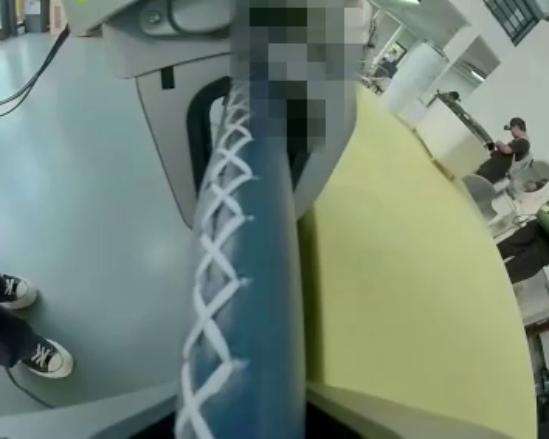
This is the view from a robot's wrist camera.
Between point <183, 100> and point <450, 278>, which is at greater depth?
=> point <450, 278>
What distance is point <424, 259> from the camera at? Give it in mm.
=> 290
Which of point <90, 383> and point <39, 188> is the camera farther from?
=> point <39, 188>
